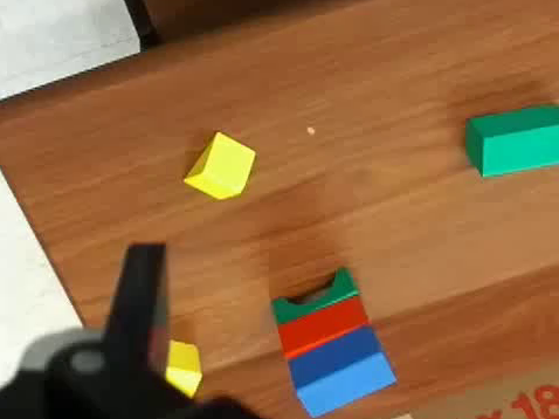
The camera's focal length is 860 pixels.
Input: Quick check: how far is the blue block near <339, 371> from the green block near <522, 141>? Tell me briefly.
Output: The blue block near <339, 371> and the green block near <522, 141> are 18.8 cm apart.
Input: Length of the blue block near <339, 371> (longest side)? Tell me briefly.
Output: Along its longest axis, the blue block near <339, 371> measures 6.2 cm.
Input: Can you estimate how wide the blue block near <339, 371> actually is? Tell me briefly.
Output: A grasp on the blue block near <339, 371> requires a jaw opening of about 4.0 cm.
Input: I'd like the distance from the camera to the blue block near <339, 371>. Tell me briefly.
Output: The distance between the lens and the blue block near <339, 371> is 55.6 cm.
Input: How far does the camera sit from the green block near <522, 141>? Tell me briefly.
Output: The green block near <522, 141> sits 54.2 cm from the camera.
